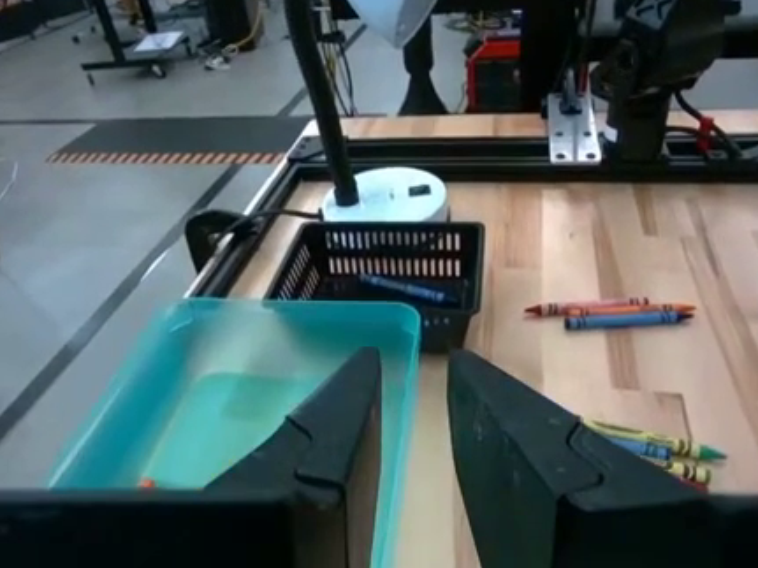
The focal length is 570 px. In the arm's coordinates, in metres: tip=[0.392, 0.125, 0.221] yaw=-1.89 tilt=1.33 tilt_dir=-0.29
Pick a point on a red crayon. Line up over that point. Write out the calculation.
Red crayon: at (553, 310)
Going straight down, the gripper lands: below the image
Offset right in the image ≈ 0.107 m
Offset up in the image ≈ 0.268 m
Image right, in the arm's axes = (cos(yaw), sin(yaw)) = (cos(-1.89), sin(-1.89)) = (-0.314, -0.949)
Image up, in the arm's axes = (-sin(yaw), cos(yaw)) = (0.949, -0.314)
Move = offset right · image right + offset up · image up = 0.107 · (-0.314, -0.949) + 0.268 · (0.949, -0.314) = (0.221, -0.186) m
New position = tip + move = (0.392, 0.125) + (0.221, -0.186) = (0.613, -0.061) m
Length of the move = √(0.221² + (-0.186)²) = 0.289 m
Lined up to begin with (within 0.02 m)? 0.289 ≥ 0.02, so no
